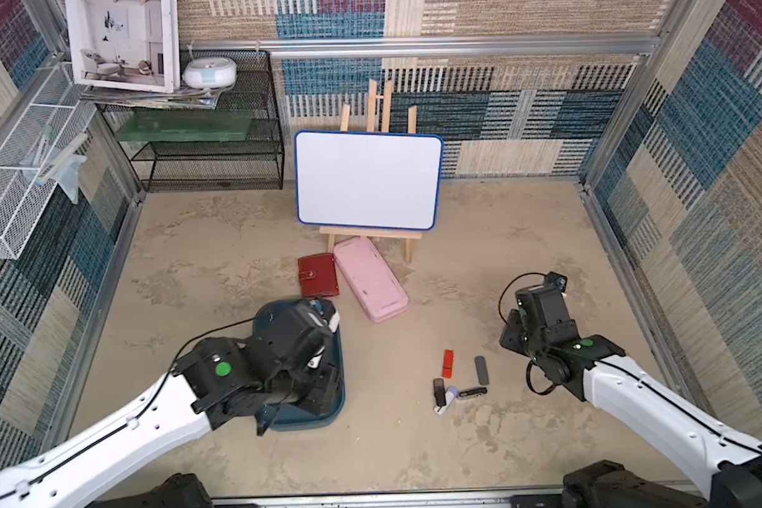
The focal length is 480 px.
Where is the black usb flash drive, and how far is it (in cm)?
(438, 384), 89.5 cm
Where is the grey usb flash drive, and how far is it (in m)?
(480, 360), 0.929 m
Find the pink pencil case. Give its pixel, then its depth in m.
(377, 289), 1.000 m
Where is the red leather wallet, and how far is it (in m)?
(318, 278), 1.032 m
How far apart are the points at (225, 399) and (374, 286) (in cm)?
55.9
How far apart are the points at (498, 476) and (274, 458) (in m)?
0.382
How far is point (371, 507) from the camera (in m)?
0.781
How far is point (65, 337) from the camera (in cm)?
96.0
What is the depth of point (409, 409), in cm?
86.4
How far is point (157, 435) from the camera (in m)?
0.445
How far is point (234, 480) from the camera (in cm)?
80.4
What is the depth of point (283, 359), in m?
0.545
